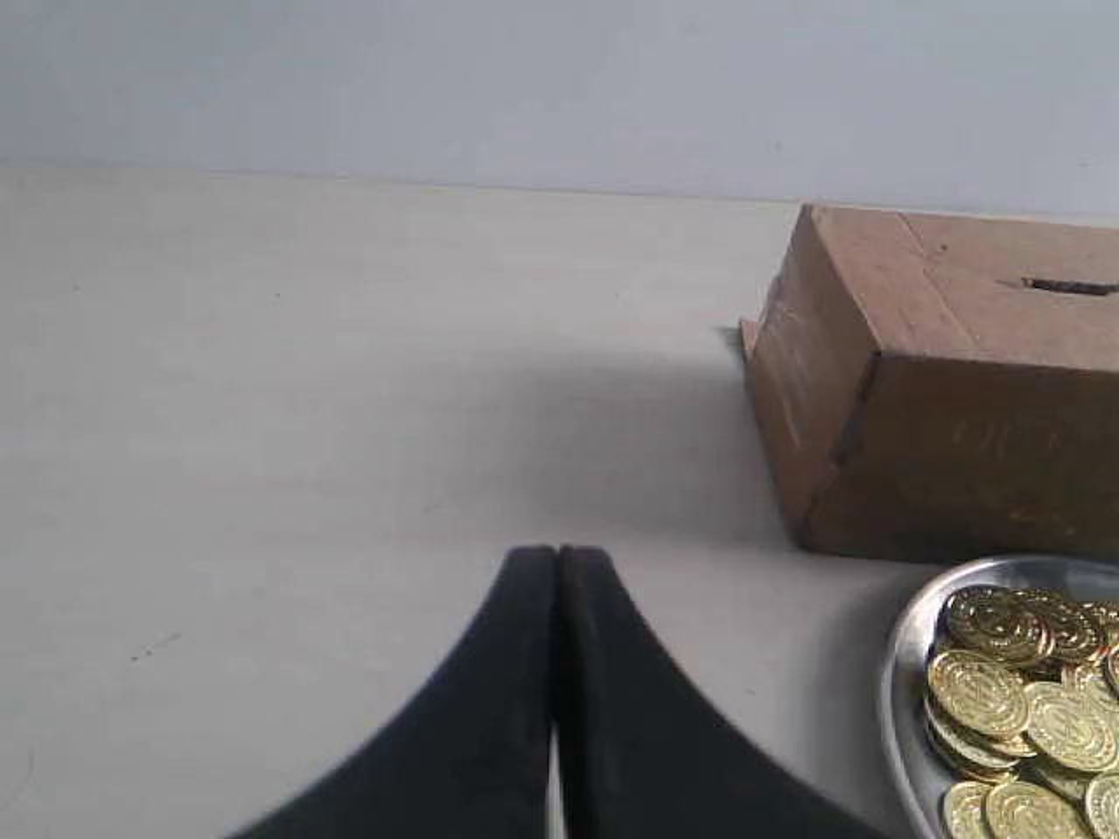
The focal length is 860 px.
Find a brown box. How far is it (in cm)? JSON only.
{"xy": [934, 359], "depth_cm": 31.3}
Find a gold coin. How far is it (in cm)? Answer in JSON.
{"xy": [1070, 729], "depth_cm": 30.1}
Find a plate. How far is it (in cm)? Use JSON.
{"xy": [922, 778], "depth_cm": 28.8}
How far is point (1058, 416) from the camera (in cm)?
32.6
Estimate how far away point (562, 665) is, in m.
0.098
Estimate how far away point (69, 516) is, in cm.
35.9
